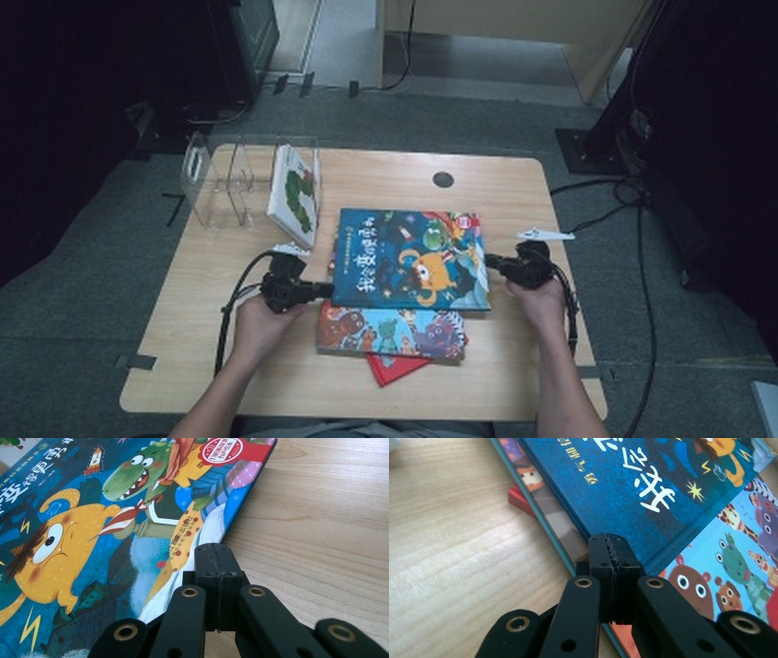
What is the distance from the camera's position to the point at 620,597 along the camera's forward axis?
3.17 inches

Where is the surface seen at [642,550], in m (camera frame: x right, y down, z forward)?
(0.032, 0.001, 0.112)

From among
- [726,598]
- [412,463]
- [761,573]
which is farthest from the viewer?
[761,573]

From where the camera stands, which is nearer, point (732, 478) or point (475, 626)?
point (475, 626)

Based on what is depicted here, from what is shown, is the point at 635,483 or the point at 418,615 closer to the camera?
the point at 418,615

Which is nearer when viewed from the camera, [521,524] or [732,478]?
[521,524]

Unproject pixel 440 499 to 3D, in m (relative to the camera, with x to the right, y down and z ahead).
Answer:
(-0.078, -0.027, 0.112)

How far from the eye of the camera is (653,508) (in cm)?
13.1

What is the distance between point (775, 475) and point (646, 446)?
0.887 feet

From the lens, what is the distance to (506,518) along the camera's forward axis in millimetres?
123

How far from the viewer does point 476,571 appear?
0.353 ft

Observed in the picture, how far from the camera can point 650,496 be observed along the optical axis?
13.4cm

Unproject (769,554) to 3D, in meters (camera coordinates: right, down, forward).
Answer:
(0.169, 0.006, 0.185)

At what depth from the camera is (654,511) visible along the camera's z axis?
13.0cm

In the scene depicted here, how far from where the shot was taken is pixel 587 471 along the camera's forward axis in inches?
4.55

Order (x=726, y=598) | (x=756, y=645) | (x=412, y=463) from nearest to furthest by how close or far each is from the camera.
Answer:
(x=756, y=645) < (x=412, y=463) < (x=726, y=598)

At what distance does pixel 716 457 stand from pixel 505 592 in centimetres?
21.2

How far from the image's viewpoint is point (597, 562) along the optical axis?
8.0cm

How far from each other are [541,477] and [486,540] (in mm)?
47

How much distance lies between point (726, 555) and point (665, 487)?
74mm

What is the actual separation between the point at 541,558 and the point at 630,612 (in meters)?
0.063

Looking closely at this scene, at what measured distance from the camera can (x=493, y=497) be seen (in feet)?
0.406

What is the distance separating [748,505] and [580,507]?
0.192 meters
